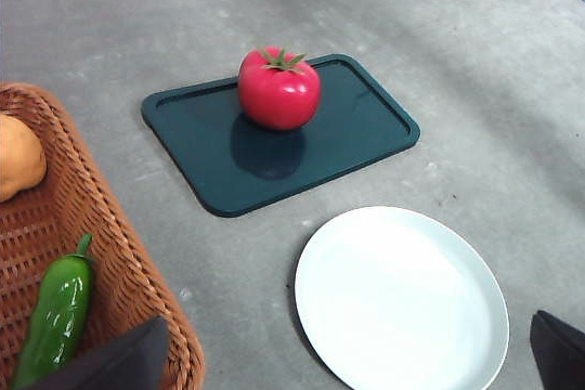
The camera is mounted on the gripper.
With x set to the tomato at 280,85's center column, would img[:, :x] contain the green pepper at 57,317's center?

yes

Pushing the green pepper at 57,317 away from the tomato at 280,85: left or right, camera view?

left

Which way should the camera pan to push the wicker basket at 43,222 out of the frame as quickly as possible: left or right?

right

